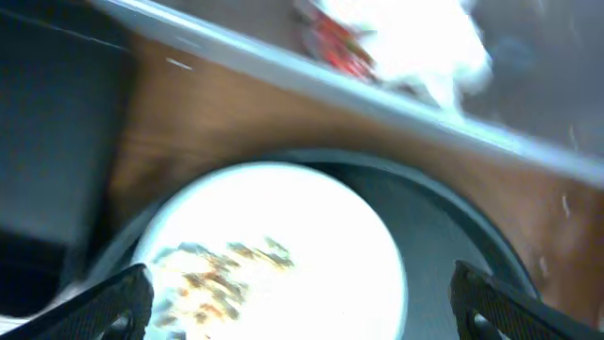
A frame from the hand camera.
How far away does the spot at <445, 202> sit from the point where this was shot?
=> Roughly 22.3 centimetres from the viewpoint.
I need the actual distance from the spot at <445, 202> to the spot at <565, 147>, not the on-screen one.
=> ~12.2 centimetres
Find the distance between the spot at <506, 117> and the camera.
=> It's 24.4 centimetres away.
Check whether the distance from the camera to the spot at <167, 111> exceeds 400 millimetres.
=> No.
